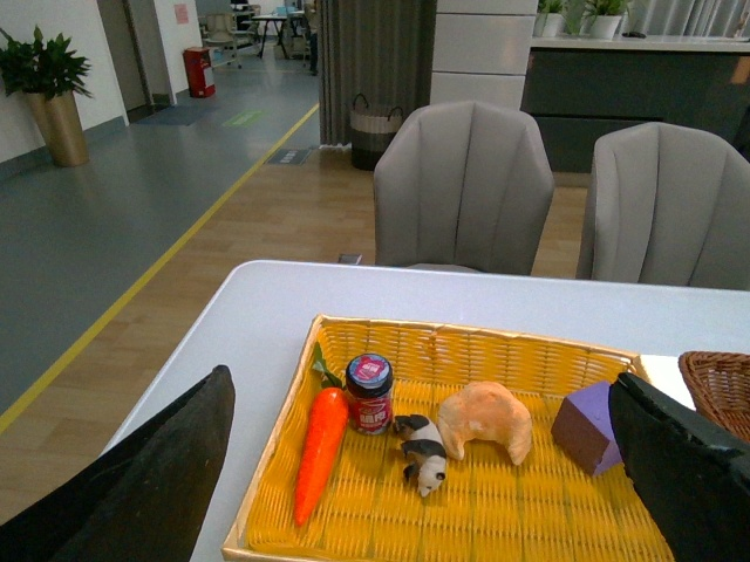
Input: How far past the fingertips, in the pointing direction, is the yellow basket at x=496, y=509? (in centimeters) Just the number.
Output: 19.1
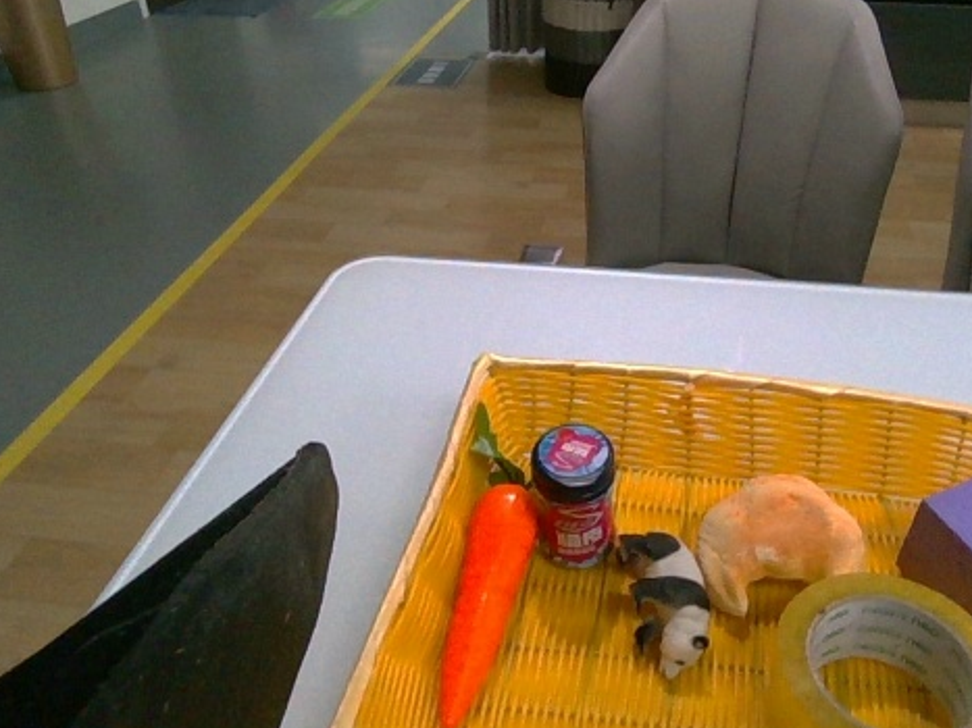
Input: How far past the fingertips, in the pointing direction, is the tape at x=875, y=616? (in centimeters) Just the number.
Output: 21.4
